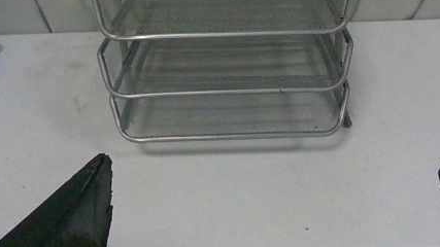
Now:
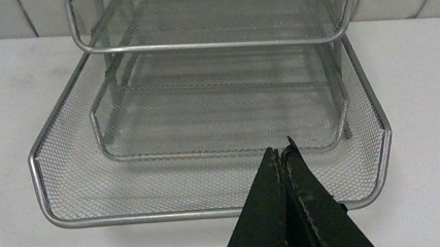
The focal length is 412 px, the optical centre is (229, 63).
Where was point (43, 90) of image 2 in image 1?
[60, 80]
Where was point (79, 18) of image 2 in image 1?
[104, 8]
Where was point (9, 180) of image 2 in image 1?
[32, 161]
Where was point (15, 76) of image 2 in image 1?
[32, 68]
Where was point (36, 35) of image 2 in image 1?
[50, 31]
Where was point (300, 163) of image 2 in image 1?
on the gripper
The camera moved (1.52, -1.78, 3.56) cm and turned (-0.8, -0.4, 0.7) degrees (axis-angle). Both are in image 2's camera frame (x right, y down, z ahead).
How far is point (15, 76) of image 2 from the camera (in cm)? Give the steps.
Match in image 1: (32, 68)
Lens distortion: small
Without the rotation = (32, 68) rotated by (0.8, 0.4, -0.7) degrees = (36, 65)
Parallax in x = 36 − 15 = 21 px
Pixels from centre = 36 − 229 = -193 px
Depth = (focal length × move right − pixels from centre × move ahead) / parallax = (412 × 1.52 − (-193) × 3.56) / 21 = (626.24 − (-687.08)) / 21 = 1313.32 / 21 = 62.5 cm
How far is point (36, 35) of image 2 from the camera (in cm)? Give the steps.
Match in image 1: (50, 31)
Lens distortion: small
Without the rotation = (50, 31) rotated by (0.8, 0.4, -0.7) degrees = (53, 27)
Parallax in x = 53 − 36 = 17 px
Pixels from centre = 53 − 229 = -176 px
Depth = (focal length × move right − pixels from centre × move ahead) / parallax = (412 × 1.52 − (-176) × 3.56) / 17 = (626.24 − (-626.56)) / 17 = 1252.8 / 17 = 73.7 cm
